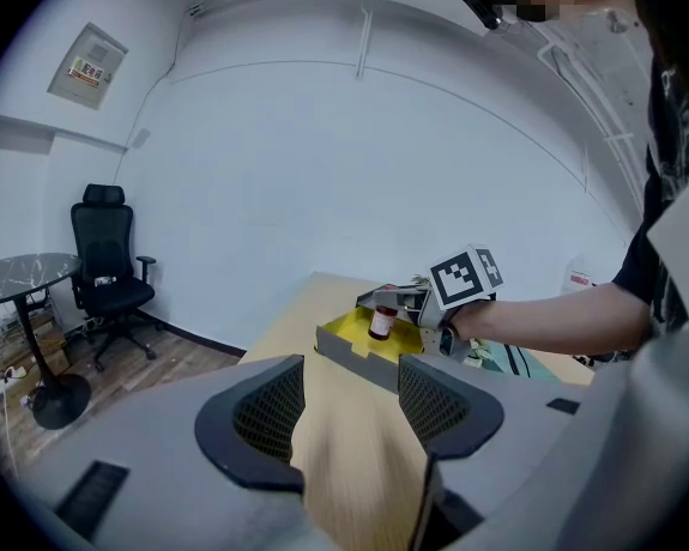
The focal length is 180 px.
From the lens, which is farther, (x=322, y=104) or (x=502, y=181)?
(x=502, y=181)

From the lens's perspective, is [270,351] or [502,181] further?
[502,181]

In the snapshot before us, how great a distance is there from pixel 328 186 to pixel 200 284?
1.098 metres

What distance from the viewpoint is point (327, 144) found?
90.1 cm

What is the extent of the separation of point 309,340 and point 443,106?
1.538 meters

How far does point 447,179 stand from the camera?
0.941 metres

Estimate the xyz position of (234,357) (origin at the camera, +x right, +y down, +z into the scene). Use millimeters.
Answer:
(-850, 639, 1227)

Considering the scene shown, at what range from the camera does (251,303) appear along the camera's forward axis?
44.27 inches

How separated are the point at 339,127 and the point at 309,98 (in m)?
0.294

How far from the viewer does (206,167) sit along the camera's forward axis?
911mm

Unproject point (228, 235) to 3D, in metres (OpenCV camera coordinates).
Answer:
(-0.735, -0.245, 1.020)

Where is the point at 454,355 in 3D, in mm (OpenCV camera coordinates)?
(160, 120, 229)

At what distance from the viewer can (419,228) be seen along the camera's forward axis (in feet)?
3.330

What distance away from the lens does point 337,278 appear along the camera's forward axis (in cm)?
97.8

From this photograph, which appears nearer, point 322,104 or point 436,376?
point 436,376

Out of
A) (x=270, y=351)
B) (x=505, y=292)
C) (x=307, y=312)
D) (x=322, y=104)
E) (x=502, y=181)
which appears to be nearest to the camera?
(x=270, y=351)

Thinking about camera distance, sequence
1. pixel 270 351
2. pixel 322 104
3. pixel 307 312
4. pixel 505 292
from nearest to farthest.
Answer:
pixel 270 351 < pixel 307 312 < pixel 322 104 < pixel 505 292

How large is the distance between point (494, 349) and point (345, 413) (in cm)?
41.0

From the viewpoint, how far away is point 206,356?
1.141 meters

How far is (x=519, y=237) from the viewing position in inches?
40.30

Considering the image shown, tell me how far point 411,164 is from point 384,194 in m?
0.262

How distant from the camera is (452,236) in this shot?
1.026 metres

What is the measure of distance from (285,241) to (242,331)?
72.1cm
